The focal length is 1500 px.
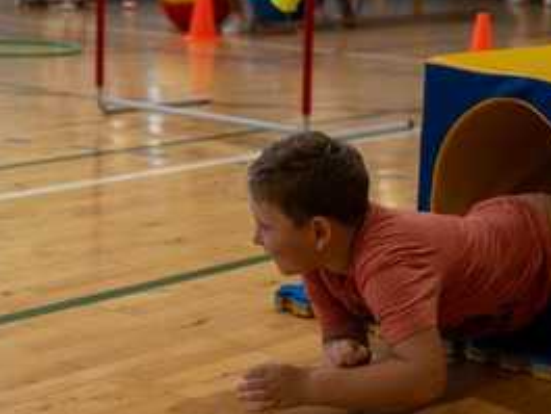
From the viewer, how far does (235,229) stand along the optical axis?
4.95 metres

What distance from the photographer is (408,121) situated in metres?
7.34

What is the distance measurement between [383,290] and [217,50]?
752 centimetres

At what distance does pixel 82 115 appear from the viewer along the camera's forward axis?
24.0ft

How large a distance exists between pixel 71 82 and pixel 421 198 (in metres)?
4.96

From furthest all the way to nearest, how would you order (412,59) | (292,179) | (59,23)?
(59,23) → (412,59) → (292,179)

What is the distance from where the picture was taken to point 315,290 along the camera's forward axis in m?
3.31

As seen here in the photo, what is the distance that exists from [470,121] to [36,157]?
2817 millimetres

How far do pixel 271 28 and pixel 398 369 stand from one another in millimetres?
9165

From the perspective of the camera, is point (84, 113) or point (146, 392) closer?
point (146, 392)

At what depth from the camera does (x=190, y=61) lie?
977 centimetres

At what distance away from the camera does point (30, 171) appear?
5.86 m

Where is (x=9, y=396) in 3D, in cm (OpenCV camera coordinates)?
(-58, 41, 326)

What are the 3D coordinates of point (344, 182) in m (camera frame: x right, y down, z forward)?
(0.14, -0.05, 3.04)

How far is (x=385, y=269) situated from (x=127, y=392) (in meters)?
0.67

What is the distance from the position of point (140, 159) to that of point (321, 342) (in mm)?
2648

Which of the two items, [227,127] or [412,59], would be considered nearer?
[227,127]

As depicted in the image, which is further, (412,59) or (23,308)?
(412,59)

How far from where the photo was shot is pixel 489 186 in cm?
397

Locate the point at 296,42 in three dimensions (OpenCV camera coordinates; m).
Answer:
(0.16, -1.23, 11.20)

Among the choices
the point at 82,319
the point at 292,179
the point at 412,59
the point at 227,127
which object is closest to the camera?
the point at 292,179

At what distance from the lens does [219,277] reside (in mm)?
4326

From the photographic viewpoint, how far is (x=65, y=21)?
12.4m
